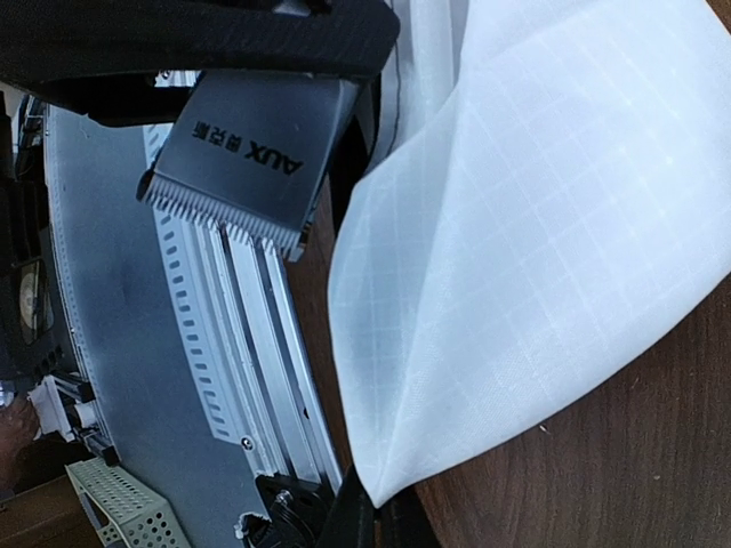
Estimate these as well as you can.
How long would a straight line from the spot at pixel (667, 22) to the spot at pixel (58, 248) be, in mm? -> Somewhere around 709 mm.
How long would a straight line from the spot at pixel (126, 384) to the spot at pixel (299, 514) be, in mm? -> Somewhere around 275 mm.
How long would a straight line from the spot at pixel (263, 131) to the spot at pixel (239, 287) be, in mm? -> Somewhere around 164 mm.
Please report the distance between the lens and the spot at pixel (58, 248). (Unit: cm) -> Maybe 47.6 cm.
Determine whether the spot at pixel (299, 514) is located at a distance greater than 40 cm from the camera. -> No
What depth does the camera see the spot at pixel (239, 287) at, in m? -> The spot at pixel (239, 287) sits about 0.227 m away.
